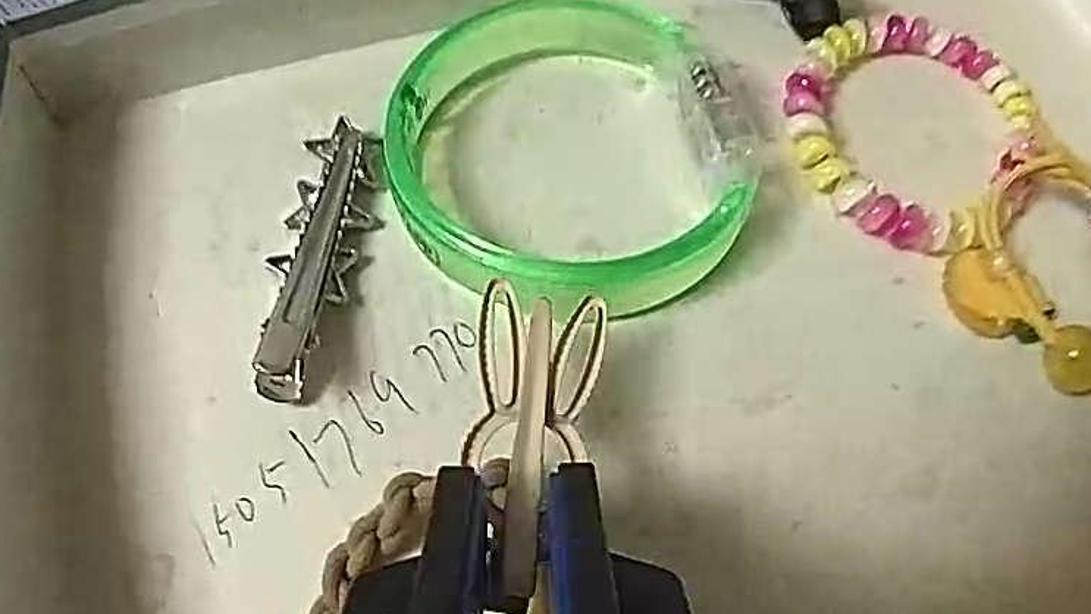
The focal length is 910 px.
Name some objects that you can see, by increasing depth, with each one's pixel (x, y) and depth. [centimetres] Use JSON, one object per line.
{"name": "silver metal hair clip", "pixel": [314, 275], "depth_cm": 16.6}
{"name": "pink yellow bead bracelet", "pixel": [900, 224], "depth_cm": 17.7}

